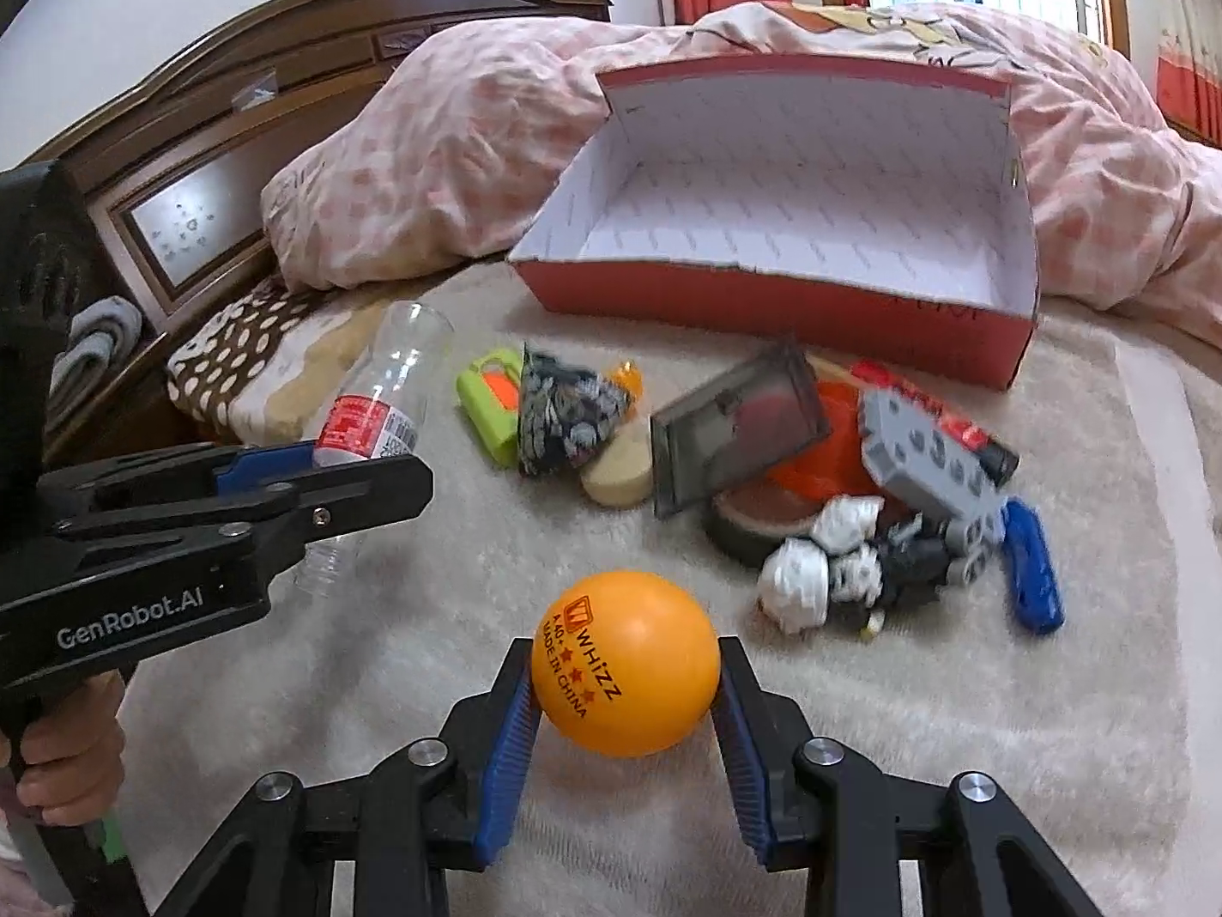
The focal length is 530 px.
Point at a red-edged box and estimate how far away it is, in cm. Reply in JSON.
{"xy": [825, 201], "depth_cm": 27.3}
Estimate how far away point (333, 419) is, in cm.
13.8
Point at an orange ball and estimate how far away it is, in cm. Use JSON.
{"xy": [626, 651], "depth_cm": 9.6}
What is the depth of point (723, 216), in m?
0.30
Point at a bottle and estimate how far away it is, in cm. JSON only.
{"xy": [378, 414], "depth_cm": 14.1}
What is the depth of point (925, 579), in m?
0.13
